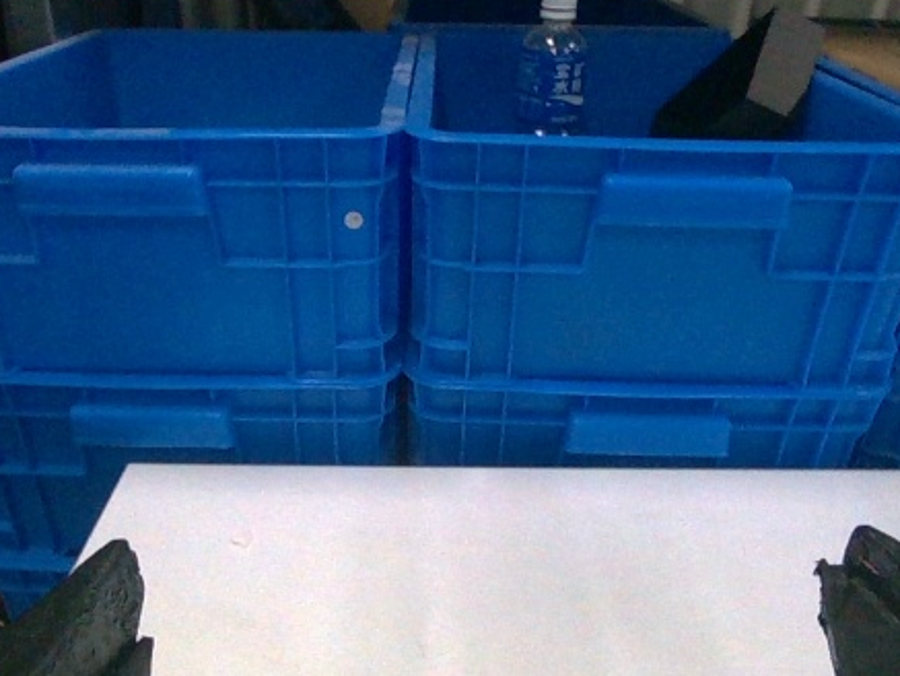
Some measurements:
Along where the gripper points, the separation between its tips and the blue crate at 114,200 is 366 mm.
Relative to the end effector, the blue crate at 114,200 falls on the left.
